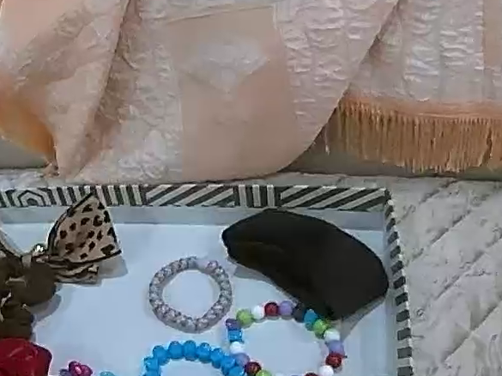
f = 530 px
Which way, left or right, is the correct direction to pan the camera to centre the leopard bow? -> left
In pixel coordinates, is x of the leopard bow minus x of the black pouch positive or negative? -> negative
